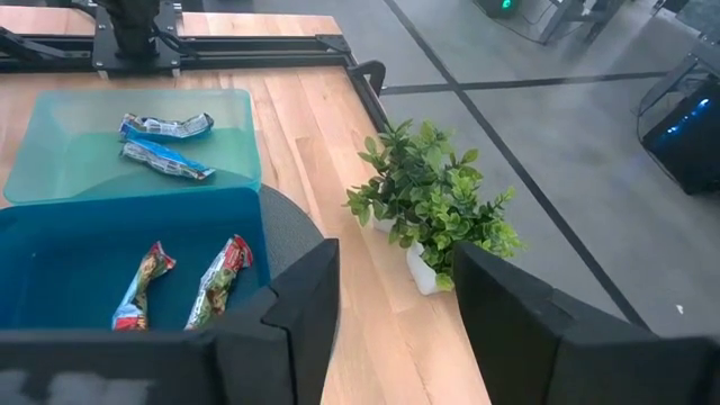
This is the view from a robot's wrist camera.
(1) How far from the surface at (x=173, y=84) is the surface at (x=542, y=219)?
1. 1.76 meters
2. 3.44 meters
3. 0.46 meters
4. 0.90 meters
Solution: 1. 1.76 meters
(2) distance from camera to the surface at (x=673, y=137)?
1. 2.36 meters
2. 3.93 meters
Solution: 1. 2.36 meters
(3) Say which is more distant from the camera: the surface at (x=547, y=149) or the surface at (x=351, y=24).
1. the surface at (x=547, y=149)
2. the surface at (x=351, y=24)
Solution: 2. the surface at (x=351, y=24)
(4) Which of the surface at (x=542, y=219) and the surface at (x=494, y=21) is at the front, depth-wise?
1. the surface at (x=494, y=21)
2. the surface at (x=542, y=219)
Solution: 2. the surface at (x=542, y=219)
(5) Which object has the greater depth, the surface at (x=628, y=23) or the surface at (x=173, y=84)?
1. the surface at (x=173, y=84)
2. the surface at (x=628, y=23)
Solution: 2. the surface at (x=628, y=23)
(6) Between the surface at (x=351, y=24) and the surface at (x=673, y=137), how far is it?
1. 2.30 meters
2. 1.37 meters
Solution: 1. 2.30 meters
